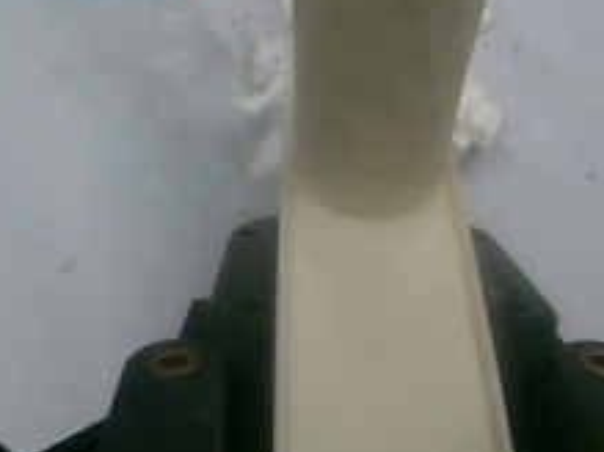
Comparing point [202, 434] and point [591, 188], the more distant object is point [591, 188].
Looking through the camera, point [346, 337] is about 78 millimetres away.
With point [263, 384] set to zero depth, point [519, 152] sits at 127 millimetres.
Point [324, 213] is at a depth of 92 millimetres.
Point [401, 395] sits 73 millimetres from the camera.
